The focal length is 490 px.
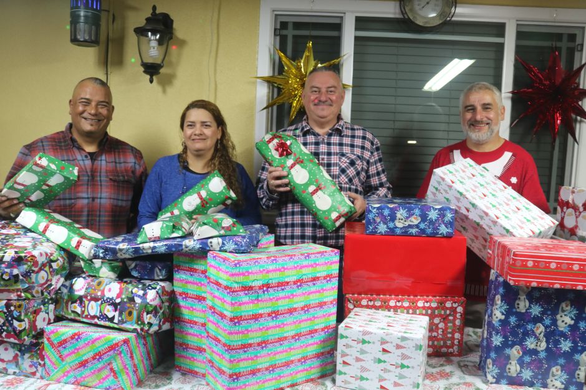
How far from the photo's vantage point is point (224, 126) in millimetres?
2416

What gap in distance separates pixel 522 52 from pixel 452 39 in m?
0.44

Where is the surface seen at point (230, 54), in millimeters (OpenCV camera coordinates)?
(-380, -860, 2988)

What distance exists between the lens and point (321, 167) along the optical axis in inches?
85.2

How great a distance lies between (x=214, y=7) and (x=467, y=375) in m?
2.45

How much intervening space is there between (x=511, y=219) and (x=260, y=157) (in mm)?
1676

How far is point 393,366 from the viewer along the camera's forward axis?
1.42 m

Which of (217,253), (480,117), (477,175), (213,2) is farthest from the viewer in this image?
(213,2)

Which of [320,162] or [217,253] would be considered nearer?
[217,253]

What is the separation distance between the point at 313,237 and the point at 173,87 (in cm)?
136

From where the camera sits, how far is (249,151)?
3031 millimetres

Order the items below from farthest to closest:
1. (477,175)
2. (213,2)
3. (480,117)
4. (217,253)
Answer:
(213,2) > (480,117) > (477,175) > (217,253)

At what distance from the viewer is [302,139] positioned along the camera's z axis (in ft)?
8.13

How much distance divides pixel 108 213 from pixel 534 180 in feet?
6.87

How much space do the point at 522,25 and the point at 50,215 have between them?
2.83 meters

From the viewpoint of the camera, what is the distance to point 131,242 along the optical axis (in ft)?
4.98

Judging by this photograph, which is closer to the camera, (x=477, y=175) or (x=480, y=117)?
(x=477, y=175)

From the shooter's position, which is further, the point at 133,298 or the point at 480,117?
the point at 480,117

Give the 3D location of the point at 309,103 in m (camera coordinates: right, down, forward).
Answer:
(0.08, -0.46, 2.48)

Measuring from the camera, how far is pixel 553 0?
294 centimetres

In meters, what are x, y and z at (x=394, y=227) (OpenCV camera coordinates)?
(0.35, 0.11, 1.70)

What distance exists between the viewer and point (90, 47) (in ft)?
9.26

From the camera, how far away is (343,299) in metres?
2.06
